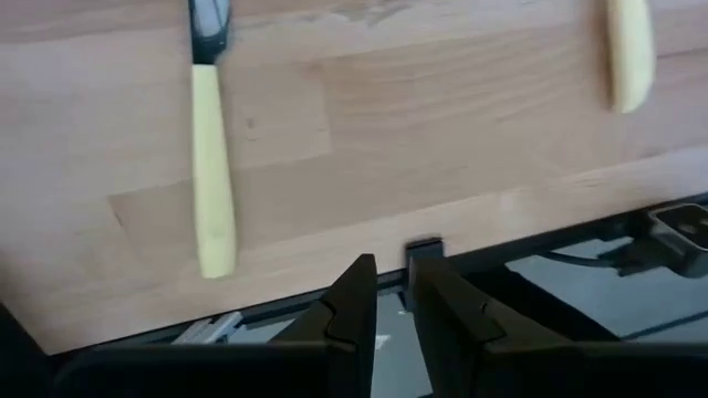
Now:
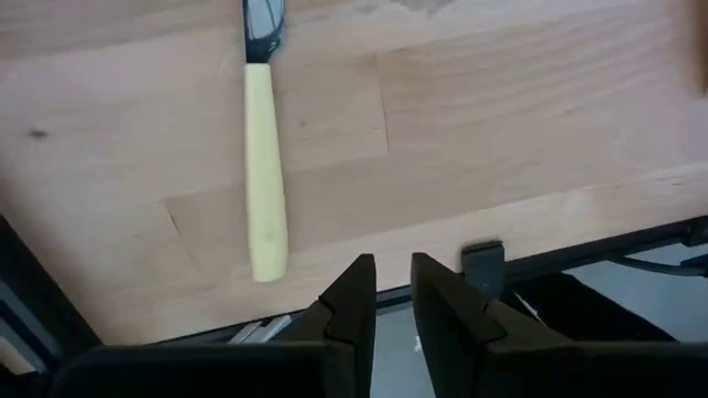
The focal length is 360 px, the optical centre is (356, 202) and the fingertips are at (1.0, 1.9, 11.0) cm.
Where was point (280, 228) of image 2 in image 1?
[228, 225]
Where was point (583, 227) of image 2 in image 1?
[515, 224]
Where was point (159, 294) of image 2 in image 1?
[104, 293]
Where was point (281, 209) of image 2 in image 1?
[228, 207]
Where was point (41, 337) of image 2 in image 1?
out of view
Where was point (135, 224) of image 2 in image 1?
[76, 222]
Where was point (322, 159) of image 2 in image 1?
[269, 159]
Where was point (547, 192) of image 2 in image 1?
[481, 193]
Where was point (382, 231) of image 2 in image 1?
[328, 229]
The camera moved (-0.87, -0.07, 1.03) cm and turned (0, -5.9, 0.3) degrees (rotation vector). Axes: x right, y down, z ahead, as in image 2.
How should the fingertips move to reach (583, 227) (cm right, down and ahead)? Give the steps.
Match in image 1: (515, 224)
Lens distortion: small, but the parallax is too slight for a reliable depth
Depth by eye ≈ 22.9 cm
Right of the camera ≈ 14.6 cm
Down from the camera ≈ 1.6 cm
From the fingertips = (right, down, depth) - fingertips = (14.6, 1.6, 22.9) - (1.0, 1.9, 11.0) = (13.6, -0.3, 11.9) cm
Between the fingers? no
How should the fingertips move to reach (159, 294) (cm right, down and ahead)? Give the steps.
Match in image 1: (104, 293)
Lens distortion: small
Without the rotation = (104, 293) rotated by (0, 5.9, -0.3) degrees = (156, 288)
Disparity in y = 288 - 294 = -6 px, too small to triangulate
Depth by eye ≈ 20.8 cm
Right of the camera = (x - centre x) * depth / focal length = (159 - 356) * 20.8 / 360 = -11.4 cm
Down from the camera = (y - centre y) * depth / focal length = (294 - 202) * 20.8 / 360 = 5.3 cm
From the fingertips = (right, down, depth) - fingertips = (-11.4, 5.3, 20.8) - (1.0, 1.9, 11.0) = (-12.4, 3.4, 9.8) cm
Between the fingers? no
